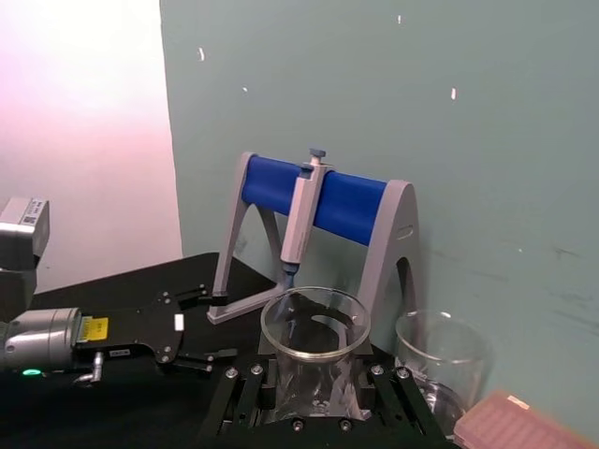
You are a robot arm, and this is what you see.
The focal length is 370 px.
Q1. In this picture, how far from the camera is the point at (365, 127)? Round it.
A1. 50 cm

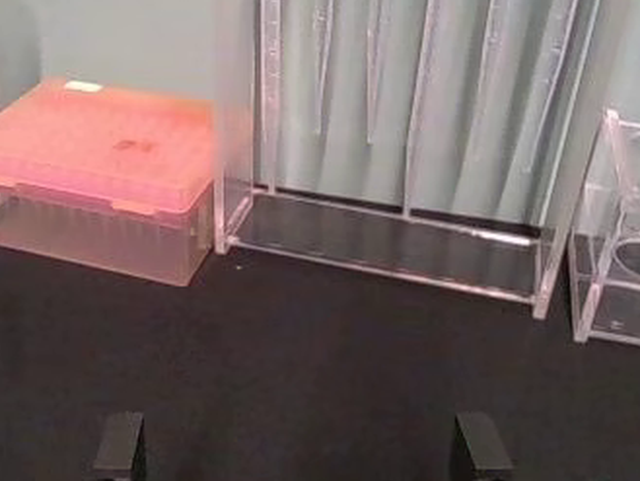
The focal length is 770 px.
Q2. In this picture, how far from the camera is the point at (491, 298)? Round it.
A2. 35 cm

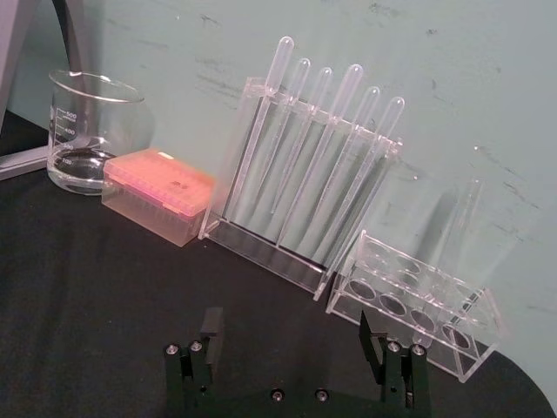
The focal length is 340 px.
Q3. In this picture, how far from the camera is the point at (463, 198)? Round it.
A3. 36 cm

